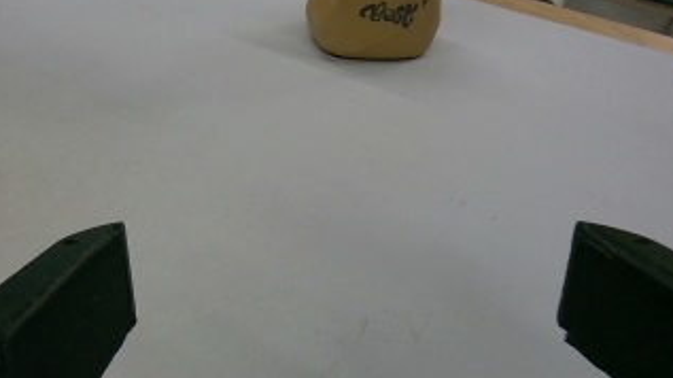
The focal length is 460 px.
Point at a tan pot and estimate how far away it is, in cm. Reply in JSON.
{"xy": [372, 7], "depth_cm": 26.0}
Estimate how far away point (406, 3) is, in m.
0.260
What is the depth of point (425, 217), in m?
0.201
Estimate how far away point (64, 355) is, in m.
0.069
